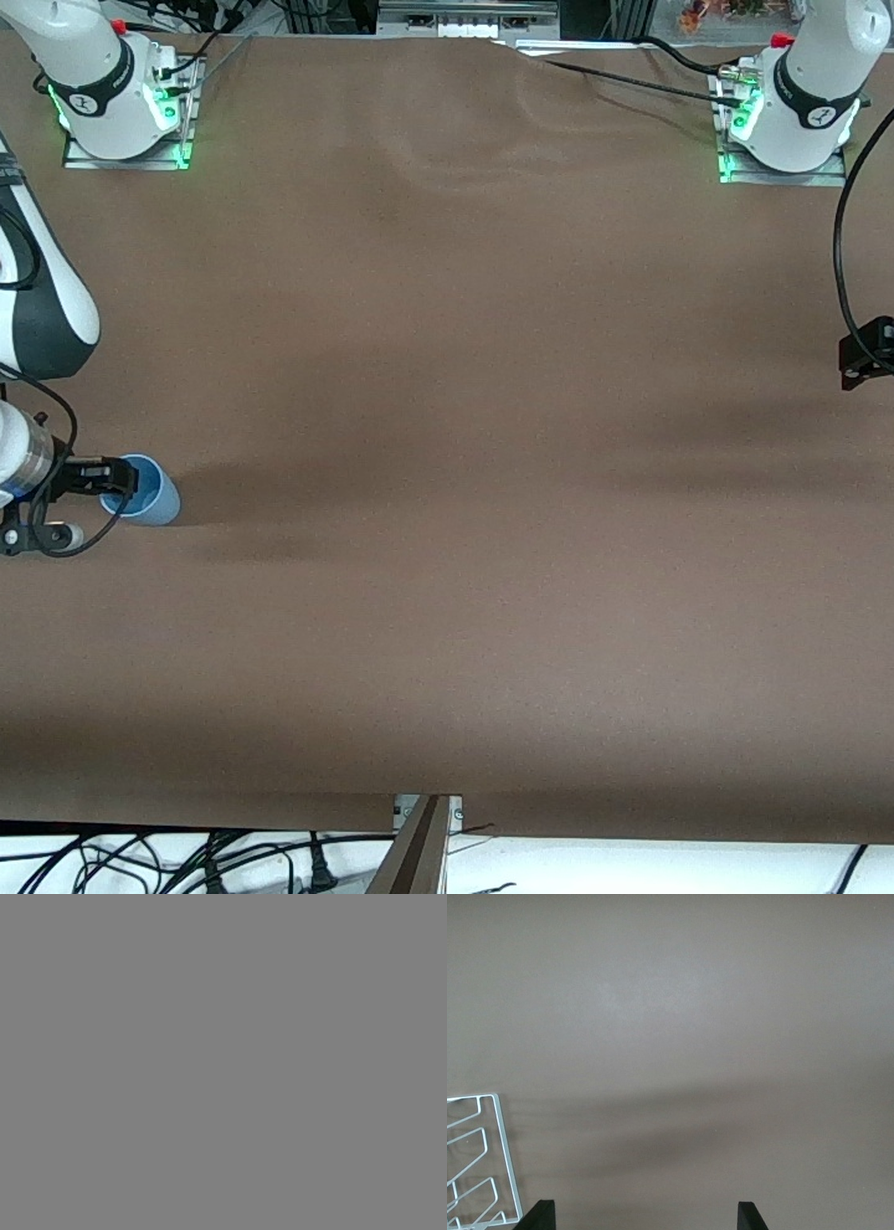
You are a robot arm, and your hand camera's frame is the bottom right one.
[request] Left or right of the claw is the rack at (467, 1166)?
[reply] left
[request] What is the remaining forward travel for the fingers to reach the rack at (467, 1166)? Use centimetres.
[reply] 30.7
